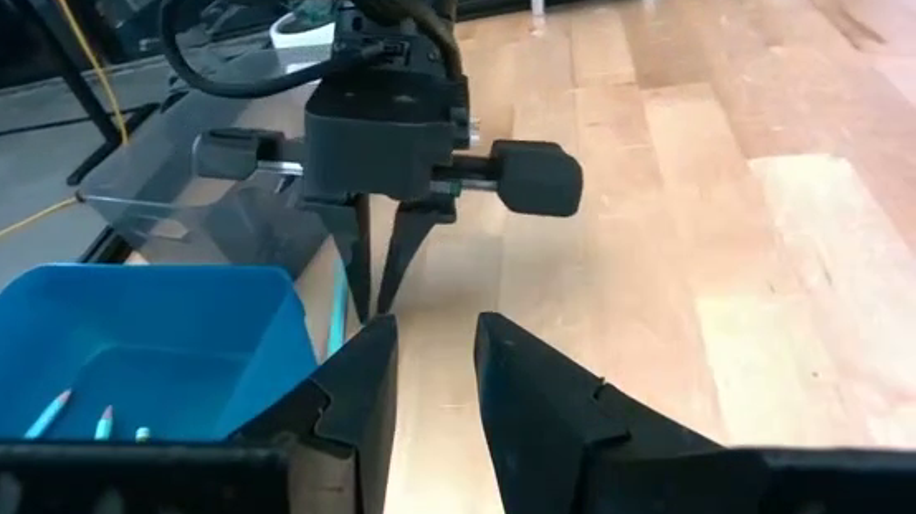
<question>The gripper should point straight at the pencil seen at (50, 414). How far must it move in each in-plane direction (millimetres)?</question>
<answer>left 204 / down 137</answer>
<question>The gripper should point straight at the blue bin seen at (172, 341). How far must it move in each in-plane direction (millimetres)?</question>
<answer>left 140 / down 105</answer>
<question>tcp to the blue bin along the approach axis, how far
Give it in millimetres. Number only.</question>
<answer>178</answer>
<question>Determine if the end effector, advanced 250 millimeters along its pointing direction, would still be short of the pencil seen at (50, 414).</question>
<answer>no</answer>
